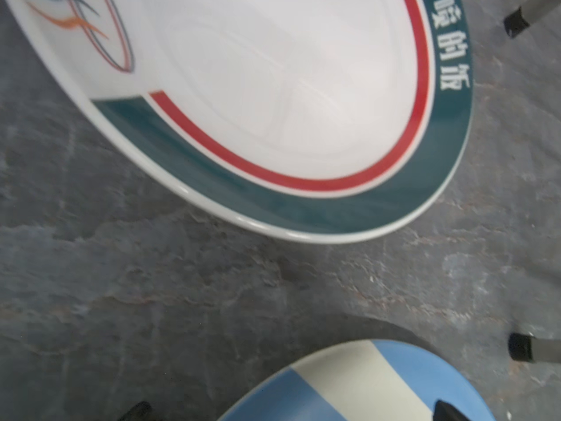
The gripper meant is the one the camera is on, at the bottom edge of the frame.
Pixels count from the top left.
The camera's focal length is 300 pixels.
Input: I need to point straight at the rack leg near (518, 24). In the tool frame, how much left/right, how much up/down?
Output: right by 174 millimetres, up by 126 millimetres
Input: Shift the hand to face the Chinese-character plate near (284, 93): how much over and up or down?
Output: left by 3 millimetres, up by 85 millimetres
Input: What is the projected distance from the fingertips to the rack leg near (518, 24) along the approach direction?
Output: 211 millimetres
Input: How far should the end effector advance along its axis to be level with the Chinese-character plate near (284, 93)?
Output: 80 millimetres
